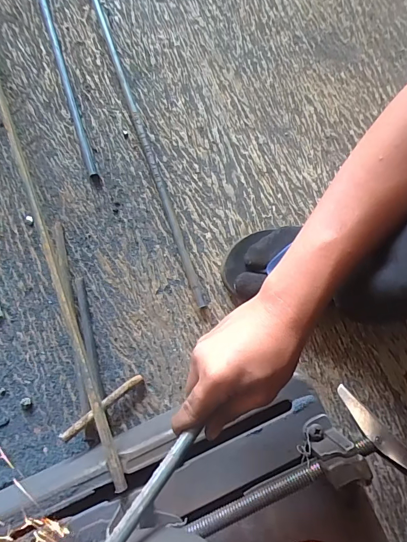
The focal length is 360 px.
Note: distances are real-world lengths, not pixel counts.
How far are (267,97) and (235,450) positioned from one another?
497 millimetres

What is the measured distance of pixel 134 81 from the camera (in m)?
0.554

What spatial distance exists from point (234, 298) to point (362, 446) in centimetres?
22.4

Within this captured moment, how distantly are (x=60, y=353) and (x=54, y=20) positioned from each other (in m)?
0.511

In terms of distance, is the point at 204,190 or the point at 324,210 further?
the point at 204,190

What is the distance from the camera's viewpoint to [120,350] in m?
0.490

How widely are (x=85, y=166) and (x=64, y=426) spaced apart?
0.356m

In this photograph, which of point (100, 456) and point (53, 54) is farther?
point (53, 54)

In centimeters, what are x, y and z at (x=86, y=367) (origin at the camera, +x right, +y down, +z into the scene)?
(-13.2, 10.9, 41.8)

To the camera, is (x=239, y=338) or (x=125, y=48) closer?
(x=239, y=338)

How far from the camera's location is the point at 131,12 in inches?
22.46

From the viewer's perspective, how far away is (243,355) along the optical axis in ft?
0.895

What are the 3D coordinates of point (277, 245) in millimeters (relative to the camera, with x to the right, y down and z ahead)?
(96, -33, 470)

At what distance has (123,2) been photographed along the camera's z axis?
22.57 inches

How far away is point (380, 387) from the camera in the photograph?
1.587ft

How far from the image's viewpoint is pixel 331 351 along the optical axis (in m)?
0.488

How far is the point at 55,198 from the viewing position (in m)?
0.521

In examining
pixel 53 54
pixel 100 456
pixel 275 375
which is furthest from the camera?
pixel 53 54

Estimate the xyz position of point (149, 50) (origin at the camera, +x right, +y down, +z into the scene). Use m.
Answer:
(-0.085, -0.346, 0.560)

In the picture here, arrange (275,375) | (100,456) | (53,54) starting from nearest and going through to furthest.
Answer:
(275,375) < (100,456) < (53,54)

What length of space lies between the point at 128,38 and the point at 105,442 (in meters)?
0.578

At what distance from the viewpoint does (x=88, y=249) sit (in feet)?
1.678

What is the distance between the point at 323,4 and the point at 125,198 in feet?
1.492
